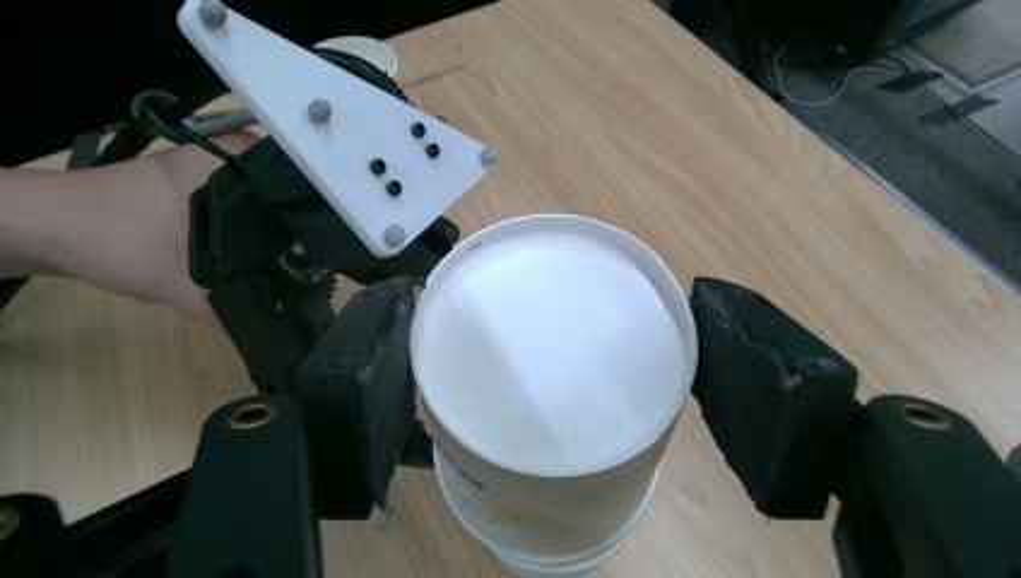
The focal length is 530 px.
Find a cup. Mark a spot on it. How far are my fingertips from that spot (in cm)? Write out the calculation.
Where the fingertips would meet: pixel (550, 319), depth ~ 11.2 cm
Cup: pixel (555, 340), depth ~ 9.3 cm
Ahead = object depth - fingertip depth = 9.3 - 11.2 = -1.9 cm
Right of the fingertips ~ -0.1 cm
Down from the fingertips ~ 0.3 cm
Distance = sqrt(ahead**2 + right**2 + down**2) = sqrt((-1.9)**2 + (-0.1)**2 + 0.3**2) = 1.9 cm
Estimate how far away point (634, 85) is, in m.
0.446
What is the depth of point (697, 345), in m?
0.089
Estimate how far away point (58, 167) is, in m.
0.421
